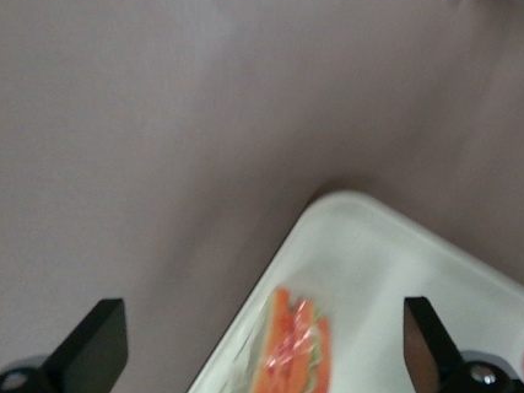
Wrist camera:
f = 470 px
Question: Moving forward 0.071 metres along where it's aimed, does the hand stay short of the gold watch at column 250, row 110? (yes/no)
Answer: Not found

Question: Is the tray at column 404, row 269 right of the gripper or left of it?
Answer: right

